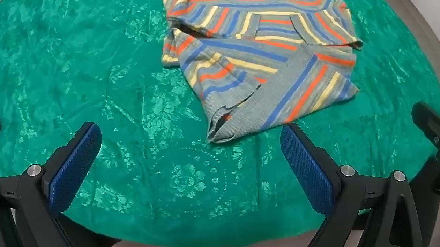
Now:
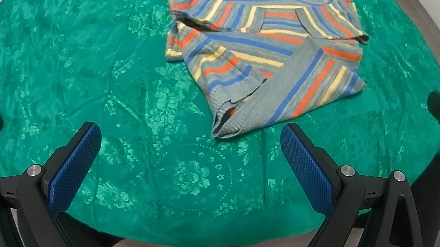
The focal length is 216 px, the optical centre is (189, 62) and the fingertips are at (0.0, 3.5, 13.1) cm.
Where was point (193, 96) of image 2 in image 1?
[189, 102]
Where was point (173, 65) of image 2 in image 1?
[169, 71]
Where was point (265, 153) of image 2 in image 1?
[258, 157]
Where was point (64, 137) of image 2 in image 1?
[61, 140]
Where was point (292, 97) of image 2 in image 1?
[286, 102]
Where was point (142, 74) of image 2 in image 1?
[138, 79]
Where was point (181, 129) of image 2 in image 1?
[177, 133]
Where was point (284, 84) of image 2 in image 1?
[278, 90]
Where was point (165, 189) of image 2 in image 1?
[161, 192]
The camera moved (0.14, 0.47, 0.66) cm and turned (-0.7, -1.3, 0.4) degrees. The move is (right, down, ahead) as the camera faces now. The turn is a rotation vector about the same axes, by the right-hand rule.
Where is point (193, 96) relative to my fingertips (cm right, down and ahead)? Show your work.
In image 1: (189, 102)
Lens distortion: small
Corrected for the turn = (189, 102) rotated by (0.7, 1.3, -0.4) degrees = (194, 99)
Disparity in y = 99 - 96 = 3 px, too small to triangulate
Depth by eye: about 30.1 cm
Right of the camera = (x - centre x) * depth / focal length = (193 - 189) * 30.1 / 216 = 0.6 cm
Down from the camera = (y - centre y) * depth / focal length = (96 - 62) * 30.1 / 216 = 4.7 cm
Offset = (right, down, depth) - fingertips = (0.6, 4.7, 30.1) - (0.0, 3.5, 13.1) = (0.6, 1.2, 17.0) cm
Between the fingers? no
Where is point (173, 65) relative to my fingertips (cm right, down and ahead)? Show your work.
In image 1: (169, 71)
Lens distortion: small
Corrected for the turn = (169, 71) rotated by (0.7, 1.3, -0.4) degrees = (174, 68)
Disparity in y = 68 - 65 = 3 px, too small to triangulate
Depth by eye: about 33.5 cm
Right of the camera = (x - centre x) * depth / focal length = (173 - 189) * 33.5 / 216 = -2.5 cm
Down from the camera = (y - centre y) * depth / focal length = (65 - 62) * 33.5 / 216 = 0.5 cm
Offset = (right, down, depth) - fingertips = (-2.5, 0.5, 33.5) - (0.0, 3.5, 13.1) = (-2.5, -3.0, 20.4) cm
Between the fingers? no
